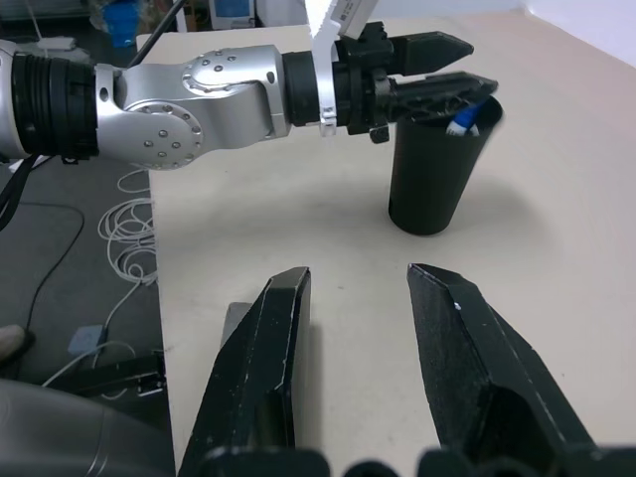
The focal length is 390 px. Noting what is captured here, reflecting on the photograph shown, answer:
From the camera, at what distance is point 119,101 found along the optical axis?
230 mm

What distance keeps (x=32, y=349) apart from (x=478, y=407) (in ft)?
3.759

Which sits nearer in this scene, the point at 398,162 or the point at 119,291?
the point at 398,162

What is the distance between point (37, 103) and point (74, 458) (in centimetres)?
34.9

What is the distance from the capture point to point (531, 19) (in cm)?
73.5

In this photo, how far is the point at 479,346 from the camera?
0.214ft

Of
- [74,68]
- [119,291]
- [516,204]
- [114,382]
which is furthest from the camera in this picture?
[119,291]

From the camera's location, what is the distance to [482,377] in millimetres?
62

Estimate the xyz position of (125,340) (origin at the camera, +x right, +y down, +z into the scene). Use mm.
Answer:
(-462, 246, 954)

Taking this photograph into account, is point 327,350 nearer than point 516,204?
Yes

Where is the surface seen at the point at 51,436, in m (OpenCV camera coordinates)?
(-0.255, 0.191, 0.376)

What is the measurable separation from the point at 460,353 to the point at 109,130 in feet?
0.776

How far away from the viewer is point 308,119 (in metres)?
0.258

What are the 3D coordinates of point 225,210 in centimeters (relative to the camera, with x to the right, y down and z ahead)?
(-7.9, -2.7, 34.9)

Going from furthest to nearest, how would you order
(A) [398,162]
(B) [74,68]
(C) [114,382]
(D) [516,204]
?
(C) [114,382] → (D) [516,204] → (A) [398,162] → (B) [74,68]

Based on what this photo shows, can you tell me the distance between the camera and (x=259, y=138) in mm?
259

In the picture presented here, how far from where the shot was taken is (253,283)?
0.296 m

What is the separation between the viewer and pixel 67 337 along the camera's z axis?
0.953 metres

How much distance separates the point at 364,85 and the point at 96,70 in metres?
0.162

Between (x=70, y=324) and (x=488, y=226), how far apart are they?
1017 mm

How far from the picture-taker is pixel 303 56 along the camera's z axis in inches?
9.64

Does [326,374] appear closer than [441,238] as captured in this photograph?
Yes

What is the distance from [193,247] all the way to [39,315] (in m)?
0.920
